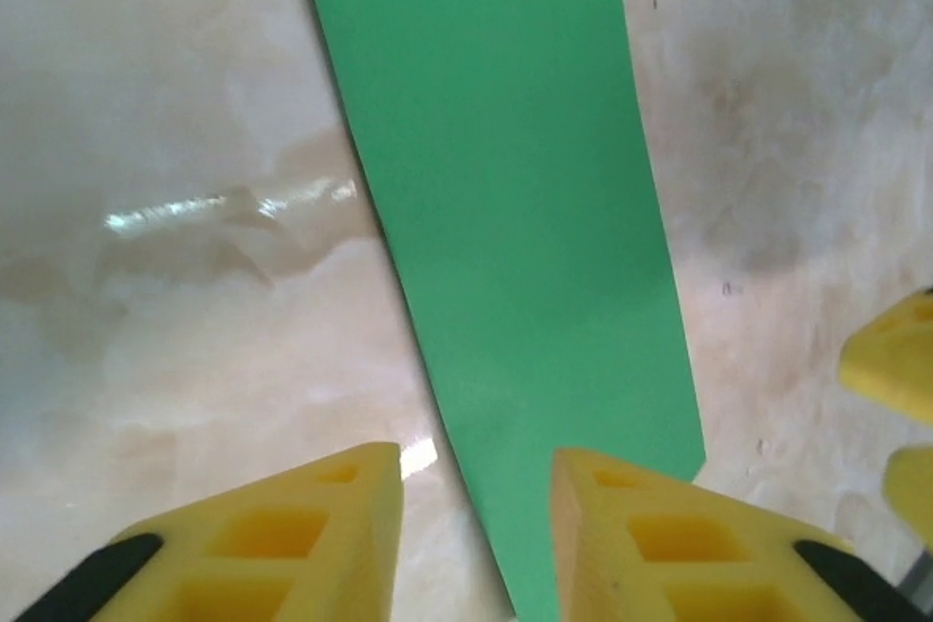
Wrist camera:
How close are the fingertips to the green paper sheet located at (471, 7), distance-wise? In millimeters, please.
111 millimeters.
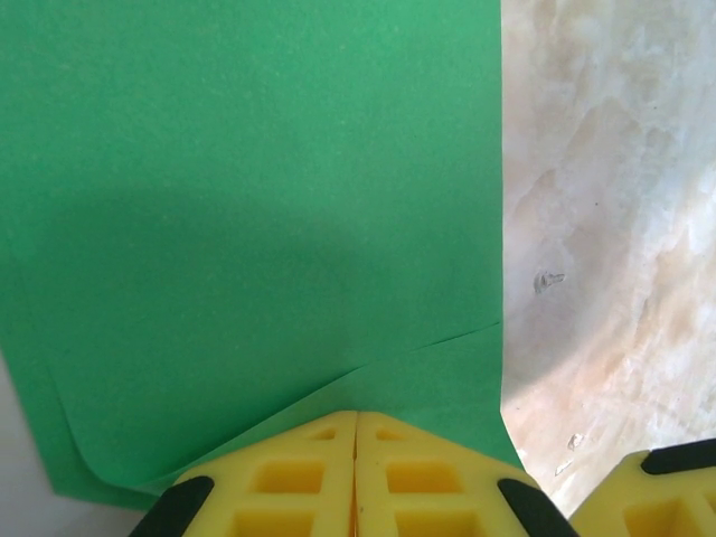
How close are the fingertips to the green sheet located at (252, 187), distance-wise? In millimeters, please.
55 millimeters.
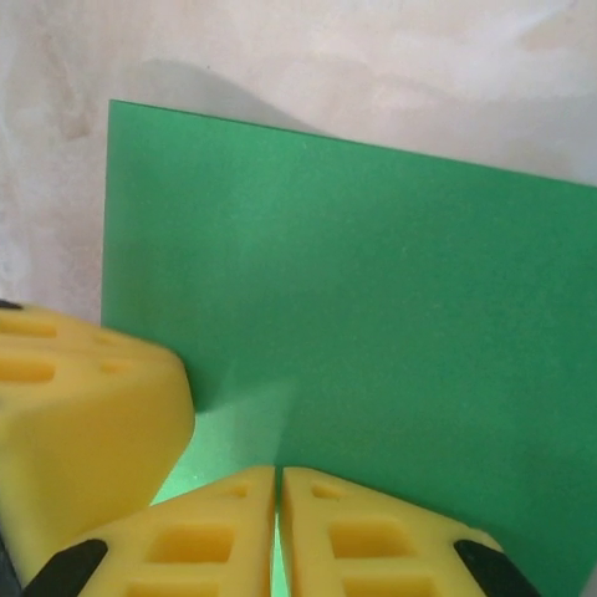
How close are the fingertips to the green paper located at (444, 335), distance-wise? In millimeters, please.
45 millimeters.
